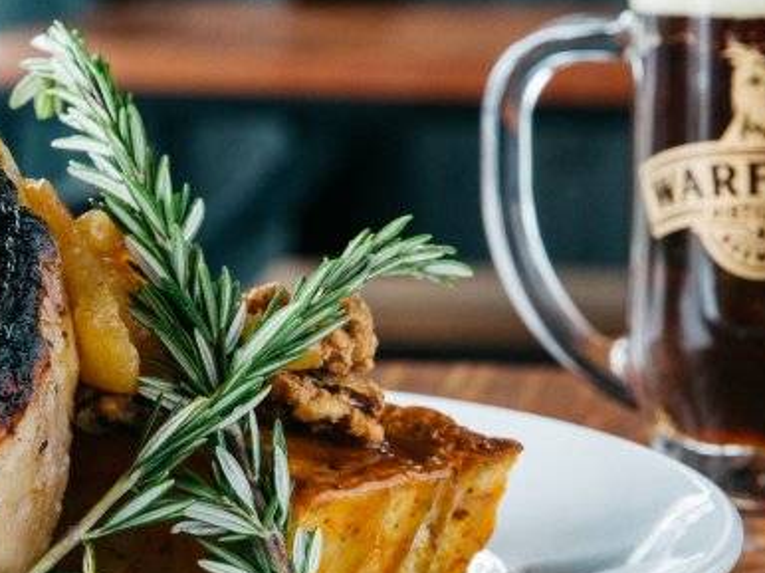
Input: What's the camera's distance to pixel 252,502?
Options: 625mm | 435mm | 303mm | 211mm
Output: 625mm
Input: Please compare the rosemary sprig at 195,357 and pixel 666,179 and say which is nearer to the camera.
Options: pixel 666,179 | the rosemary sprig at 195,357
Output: the rosemary sprig at 195,357
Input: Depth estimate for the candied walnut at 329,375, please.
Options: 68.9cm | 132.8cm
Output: 68.9cm
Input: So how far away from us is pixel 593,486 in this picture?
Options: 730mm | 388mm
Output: 730mm
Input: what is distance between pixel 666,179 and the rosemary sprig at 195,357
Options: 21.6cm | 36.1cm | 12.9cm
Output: 21.6cm
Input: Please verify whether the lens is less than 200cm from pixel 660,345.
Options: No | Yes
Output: Yes
